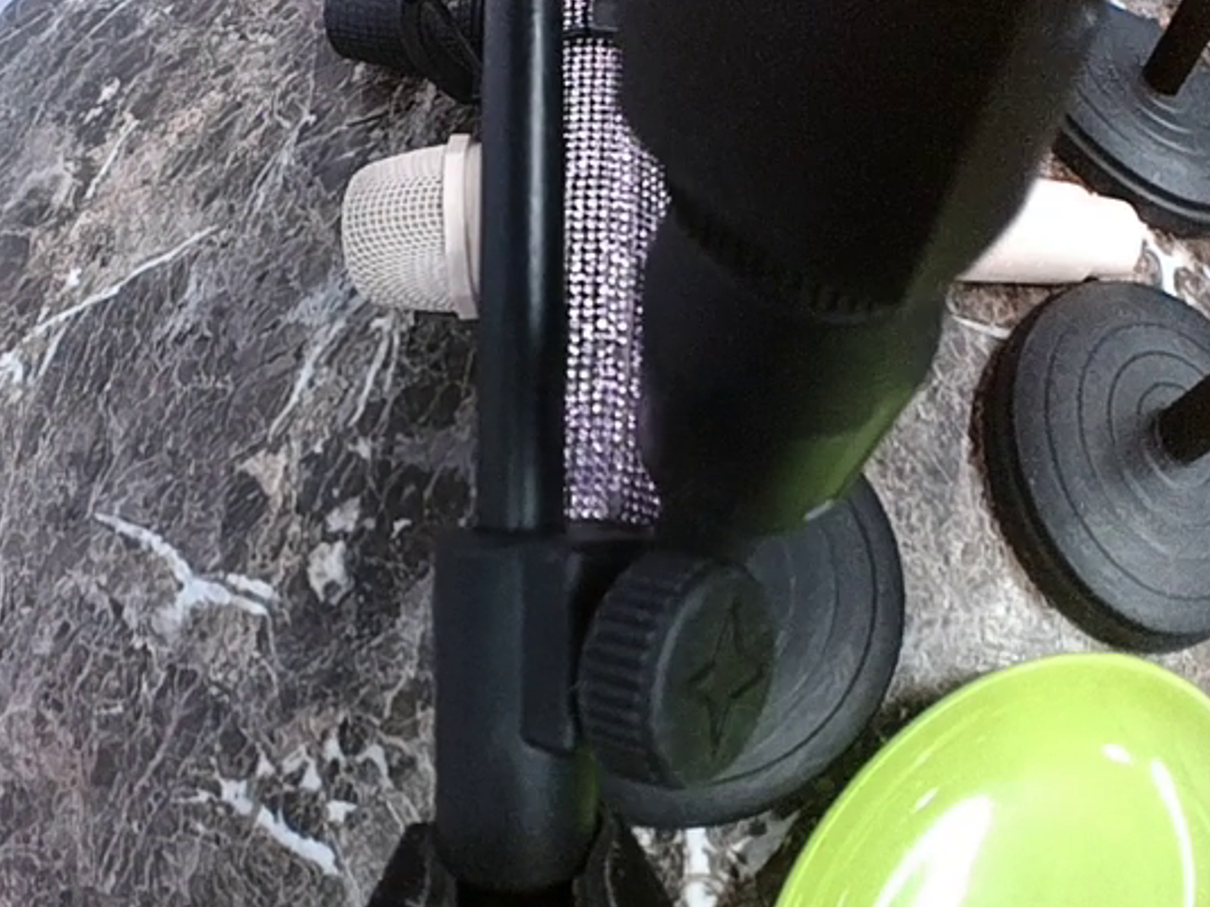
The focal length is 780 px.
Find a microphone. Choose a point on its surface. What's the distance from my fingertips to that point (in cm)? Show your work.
Where the fingertips would meet: pixel (517, 850), depth ≈ 9.2 cm
Microphone: pixel (410, 204), depth ≈ 18.5 cm
Ahead = object depth − fingertip depth = 18.5 − 9.2 = 9.3 cm
Right of the fingertips ≈ -2.4 cm
Down from the fingertips ≈ -11.2 cm
Straight-line distance = √(ahead² + right² + down²) = √(9.3² + (-2.4)² + (-11.2)²) = 14.8 cm
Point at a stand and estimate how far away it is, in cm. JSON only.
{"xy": [1113, 136], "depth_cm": 19.3}
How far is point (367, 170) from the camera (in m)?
0.20
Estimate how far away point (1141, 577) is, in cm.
14.7
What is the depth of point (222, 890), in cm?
17.3
